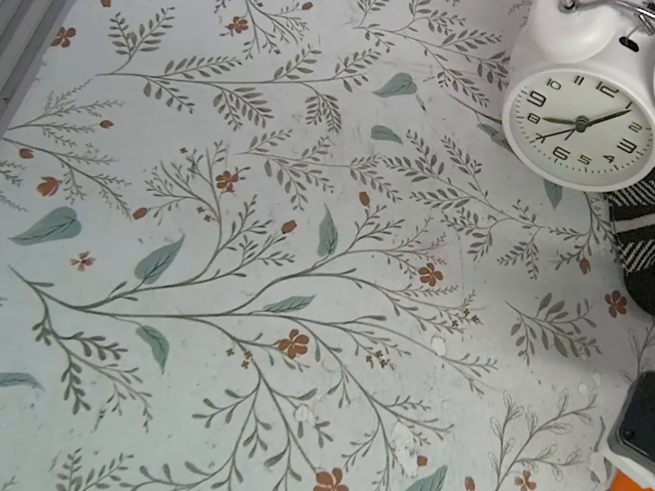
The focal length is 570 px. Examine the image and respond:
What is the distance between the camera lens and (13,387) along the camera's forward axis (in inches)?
13.38

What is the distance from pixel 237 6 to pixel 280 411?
26.1 cm

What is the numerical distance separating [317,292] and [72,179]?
0.500 ft

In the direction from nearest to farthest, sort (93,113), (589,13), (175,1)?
(589,13), (93,113), (175,1)

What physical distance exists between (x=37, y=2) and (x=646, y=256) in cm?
44.7

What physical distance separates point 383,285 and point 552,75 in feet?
0.51

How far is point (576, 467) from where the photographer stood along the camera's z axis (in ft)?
1.02

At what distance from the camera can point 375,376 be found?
33.4cm

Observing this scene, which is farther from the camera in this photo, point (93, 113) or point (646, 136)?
point (93, 113)

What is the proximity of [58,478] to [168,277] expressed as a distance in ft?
0.34

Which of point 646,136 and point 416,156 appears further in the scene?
point 416,156

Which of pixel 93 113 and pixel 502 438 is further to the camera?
pixel 93 113

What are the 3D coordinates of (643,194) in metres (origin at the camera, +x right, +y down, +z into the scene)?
(0.222, -0.033, 0.361)

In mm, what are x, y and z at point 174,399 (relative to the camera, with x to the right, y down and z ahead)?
(-74, 75, 334)

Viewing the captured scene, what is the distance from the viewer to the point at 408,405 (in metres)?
0.33

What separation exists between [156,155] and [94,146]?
34mm

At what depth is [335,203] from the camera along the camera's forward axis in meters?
0.37

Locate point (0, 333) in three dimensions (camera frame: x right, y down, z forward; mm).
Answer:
(-159, 41, 349)

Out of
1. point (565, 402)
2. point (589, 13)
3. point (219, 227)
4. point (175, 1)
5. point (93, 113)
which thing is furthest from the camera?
point (175, 1)

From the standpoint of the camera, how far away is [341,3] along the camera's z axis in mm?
424

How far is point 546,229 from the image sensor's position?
1.182 ft

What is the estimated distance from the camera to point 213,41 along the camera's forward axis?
411 millimetres

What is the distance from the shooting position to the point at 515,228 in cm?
36.1
